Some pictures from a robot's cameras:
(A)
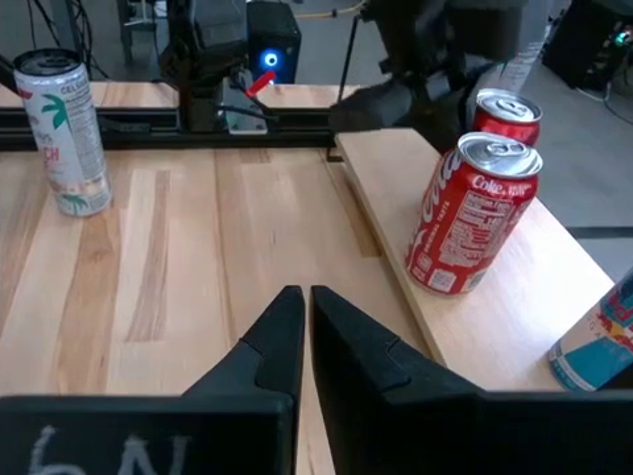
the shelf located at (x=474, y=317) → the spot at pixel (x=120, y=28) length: 284.9 cm
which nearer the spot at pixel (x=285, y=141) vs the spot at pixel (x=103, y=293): The spot at pixel (x=103, y=293)
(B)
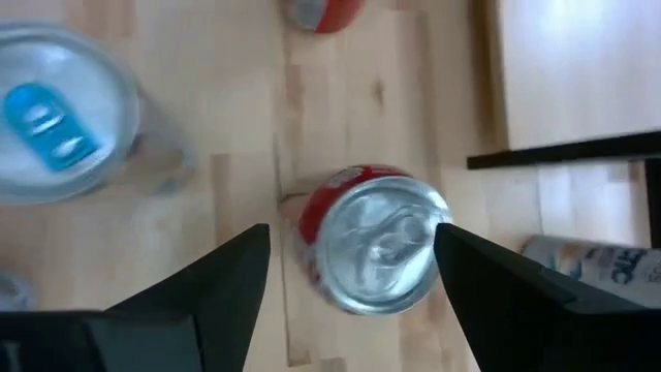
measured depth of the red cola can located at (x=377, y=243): 12.7 cm
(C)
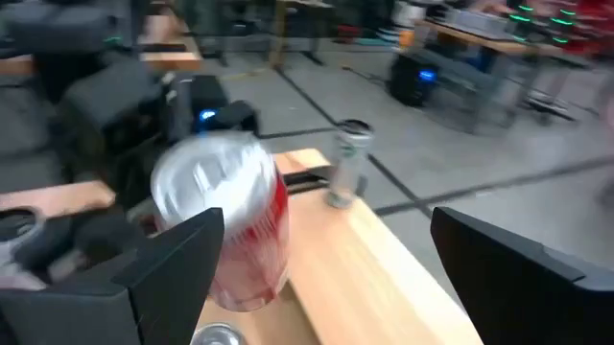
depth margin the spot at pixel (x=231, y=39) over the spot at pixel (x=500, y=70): 143.7 cm
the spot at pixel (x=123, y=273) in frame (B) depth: 21.6 cm
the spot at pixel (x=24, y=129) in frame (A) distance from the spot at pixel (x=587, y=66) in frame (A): 349.1 cm
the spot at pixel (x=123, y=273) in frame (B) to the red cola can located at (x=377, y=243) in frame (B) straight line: 17.9 cm
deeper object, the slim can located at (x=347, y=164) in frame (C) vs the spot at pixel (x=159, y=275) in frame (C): The slim can located at (x=347, y=164) in frame (C)
